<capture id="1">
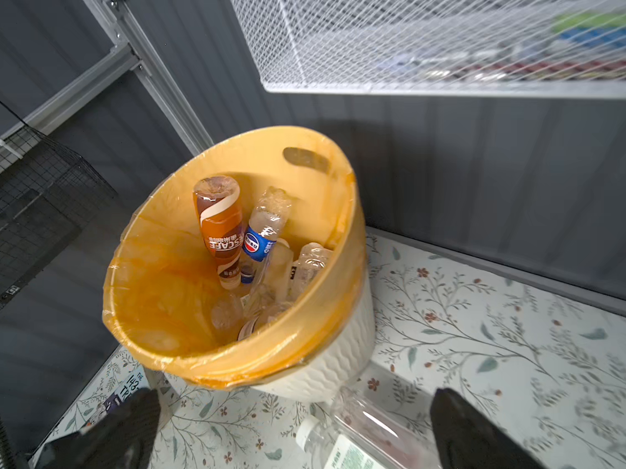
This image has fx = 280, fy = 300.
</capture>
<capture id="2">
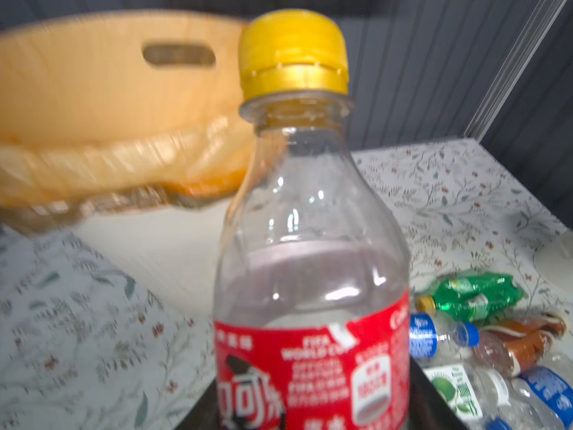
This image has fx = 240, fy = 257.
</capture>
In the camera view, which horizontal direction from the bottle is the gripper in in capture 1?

right

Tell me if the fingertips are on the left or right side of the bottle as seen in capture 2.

left

